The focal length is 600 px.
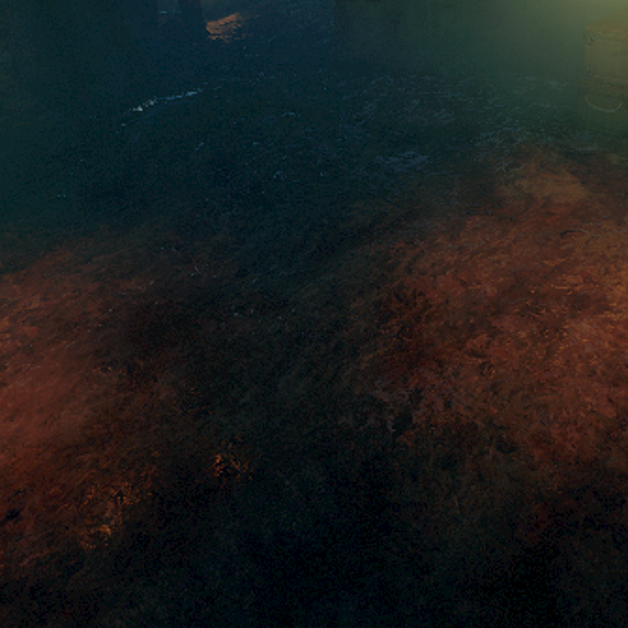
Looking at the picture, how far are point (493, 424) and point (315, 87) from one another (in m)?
9.62

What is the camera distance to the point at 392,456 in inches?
213

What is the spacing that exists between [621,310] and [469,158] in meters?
4.05

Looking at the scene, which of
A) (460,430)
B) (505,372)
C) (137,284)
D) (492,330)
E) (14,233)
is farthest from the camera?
(14,233)

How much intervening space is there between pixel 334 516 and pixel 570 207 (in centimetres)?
508

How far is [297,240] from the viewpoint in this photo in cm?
813

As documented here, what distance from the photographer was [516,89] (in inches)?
428

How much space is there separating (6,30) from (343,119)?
703cm

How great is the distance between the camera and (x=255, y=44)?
1617 cm

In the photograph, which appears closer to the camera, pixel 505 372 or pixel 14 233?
pixel 505 372

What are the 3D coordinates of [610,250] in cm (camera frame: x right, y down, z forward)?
(356, -76, 668)

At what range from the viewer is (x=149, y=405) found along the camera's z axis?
6.44m

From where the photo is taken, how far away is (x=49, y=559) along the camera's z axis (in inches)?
216

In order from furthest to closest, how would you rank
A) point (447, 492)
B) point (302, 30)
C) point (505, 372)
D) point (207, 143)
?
point (302, 30) → point (207, 143) → point (505, 372) → point (447, 492)

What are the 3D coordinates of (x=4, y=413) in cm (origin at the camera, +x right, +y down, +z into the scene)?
(-300, 91, 681)

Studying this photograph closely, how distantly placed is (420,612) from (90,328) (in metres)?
4.93

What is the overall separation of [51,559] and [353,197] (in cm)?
539

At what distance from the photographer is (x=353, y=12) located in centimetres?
1217

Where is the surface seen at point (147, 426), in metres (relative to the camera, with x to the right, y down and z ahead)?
(-1.50, 1.00, 6.24)

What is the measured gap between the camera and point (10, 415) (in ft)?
22.2

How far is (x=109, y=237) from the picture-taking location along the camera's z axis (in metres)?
9.19

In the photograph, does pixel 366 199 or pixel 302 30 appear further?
pixel 302 30
